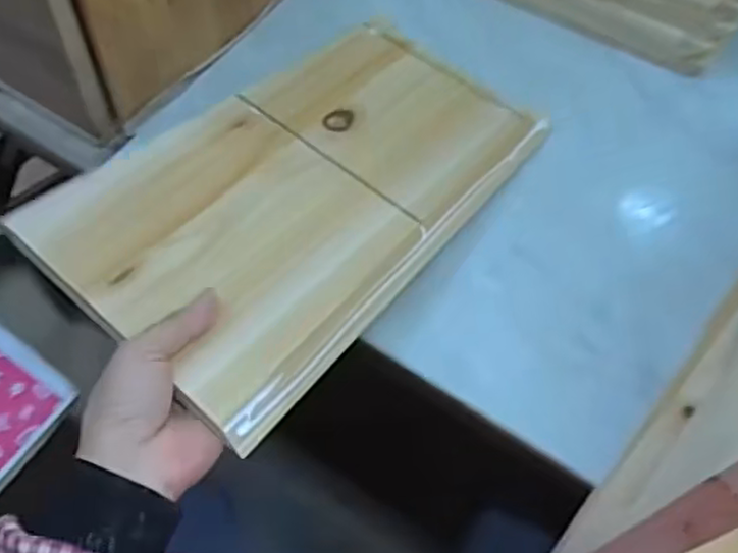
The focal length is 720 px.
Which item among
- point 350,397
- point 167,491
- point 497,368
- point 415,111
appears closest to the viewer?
point 167,491

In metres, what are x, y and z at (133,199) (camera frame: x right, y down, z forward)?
(-0.160, -0.053, 0.479)

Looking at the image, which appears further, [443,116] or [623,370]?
[443,116]

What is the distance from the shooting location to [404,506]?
3.557ft

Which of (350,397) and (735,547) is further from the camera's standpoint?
(350,397)

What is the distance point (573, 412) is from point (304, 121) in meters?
0.285

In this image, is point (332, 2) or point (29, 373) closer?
point (332, 2)

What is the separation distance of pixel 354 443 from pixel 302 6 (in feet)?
2.137

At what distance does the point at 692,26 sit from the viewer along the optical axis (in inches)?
24.42

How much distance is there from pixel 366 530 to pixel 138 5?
2.670 feet

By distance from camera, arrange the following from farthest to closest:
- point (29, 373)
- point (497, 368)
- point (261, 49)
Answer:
point (29, 373), point (261, 49), point (497, 368)

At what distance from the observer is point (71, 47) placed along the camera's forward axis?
50.8 centimetres

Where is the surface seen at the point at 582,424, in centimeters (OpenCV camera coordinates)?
(13.9, 9.7, 48.8)

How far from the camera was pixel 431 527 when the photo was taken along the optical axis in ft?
3.539

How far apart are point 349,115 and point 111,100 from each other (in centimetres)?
19.1

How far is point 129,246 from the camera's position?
45.7 cm

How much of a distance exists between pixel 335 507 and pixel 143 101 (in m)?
0.705

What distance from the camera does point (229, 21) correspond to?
629mm

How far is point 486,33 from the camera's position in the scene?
67.4 centimetres

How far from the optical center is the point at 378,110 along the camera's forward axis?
0.566 metres

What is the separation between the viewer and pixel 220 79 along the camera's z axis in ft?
2.038

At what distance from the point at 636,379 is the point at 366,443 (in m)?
0.639

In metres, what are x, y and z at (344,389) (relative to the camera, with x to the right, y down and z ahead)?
(-0.038, 0.170, 1.087)
